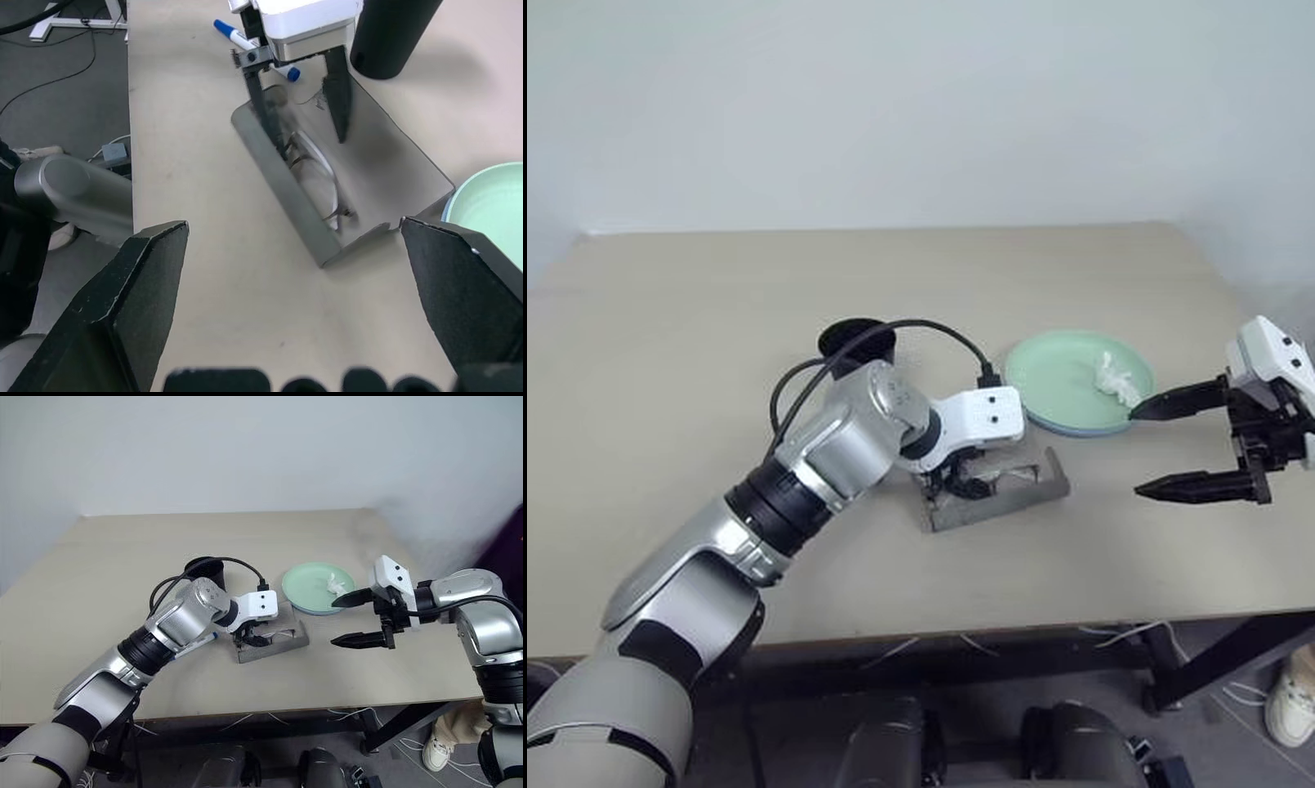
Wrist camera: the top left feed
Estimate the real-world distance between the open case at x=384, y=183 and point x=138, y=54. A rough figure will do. Somewhere around 28 centimetres.
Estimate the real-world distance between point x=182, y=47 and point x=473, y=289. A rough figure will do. Somewhere around 35 centimetres.
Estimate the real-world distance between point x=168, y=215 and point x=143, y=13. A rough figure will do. Somewhere around 27 centimetres.
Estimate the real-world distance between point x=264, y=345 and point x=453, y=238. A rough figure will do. Somewhere around 16 centimetres.
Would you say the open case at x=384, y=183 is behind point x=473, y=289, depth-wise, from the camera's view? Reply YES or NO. YES
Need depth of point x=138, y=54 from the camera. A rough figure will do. Close to 34 centimetres.
